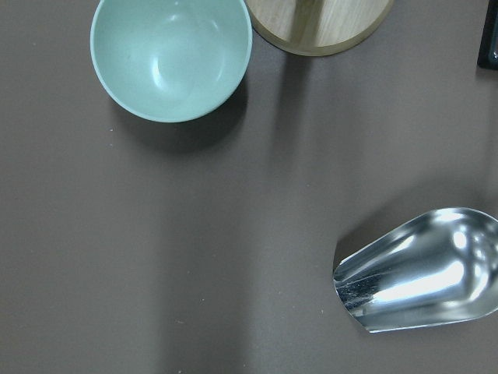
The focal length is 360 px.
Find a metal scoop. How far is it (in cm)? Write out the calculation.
Pixel: (429, 273)
Edges: (411, 220), (424, 325)
Size in the image = sqrt((424 - 411)^2 + (325 - 220)^2) = 106 px
Real size: about 9.7 cm
Depth = focal length * real size / size in the image = 360 * 9.7 / 106 = 32.9 cm
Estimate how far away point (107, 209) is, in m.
0.357
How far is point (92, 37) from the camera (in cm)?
29.5
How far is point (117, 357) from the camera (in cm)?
35.9
